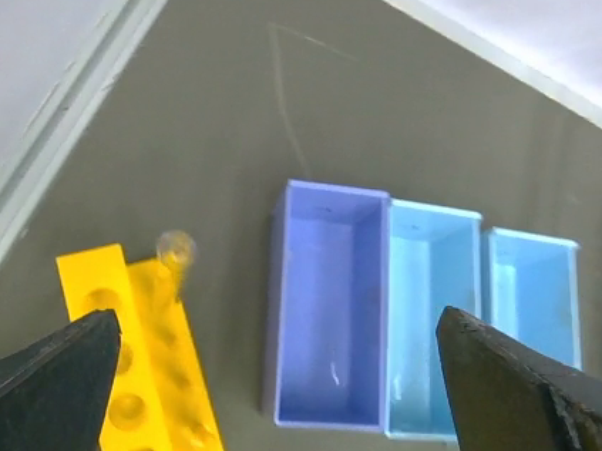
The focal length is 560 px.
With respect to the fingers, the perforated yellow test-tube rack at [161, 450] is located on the left.
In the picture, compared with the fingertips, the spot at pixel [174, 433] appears lower.
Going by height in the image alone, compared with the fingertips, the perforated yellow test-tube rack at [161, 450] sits lower.
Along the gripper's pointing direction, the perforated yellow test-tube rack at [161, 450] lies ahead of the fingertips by 3.8 centimeters.
